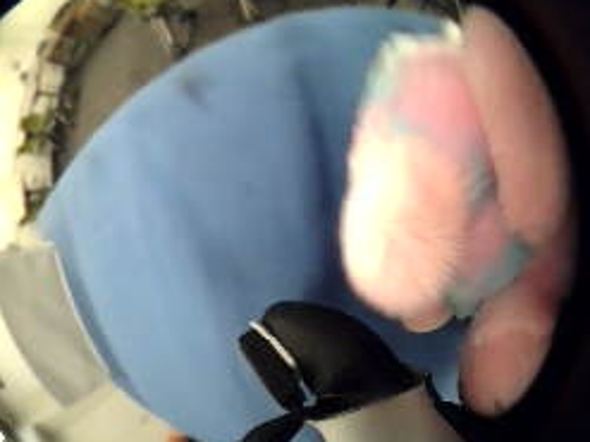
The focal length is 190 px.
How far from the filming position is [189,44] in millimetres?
701

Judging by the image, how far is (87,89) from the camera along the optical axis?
0.812m

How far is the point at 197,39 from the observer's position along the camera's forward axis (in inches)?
27.31

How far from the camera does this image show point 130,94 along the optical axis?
0.791 metres

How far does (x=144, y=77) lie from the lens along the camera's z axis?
759 mm

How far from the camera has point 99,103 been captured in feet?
2.712
